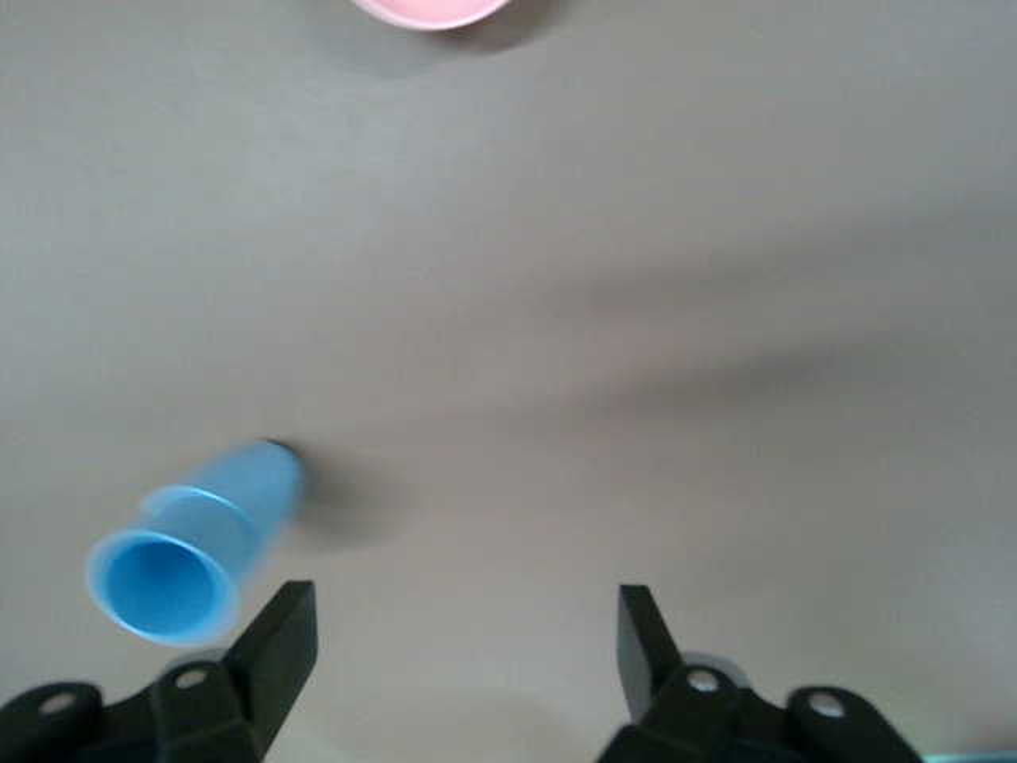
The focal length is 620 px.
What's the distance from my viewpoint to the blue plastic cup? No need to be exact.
roughly 0.39 m
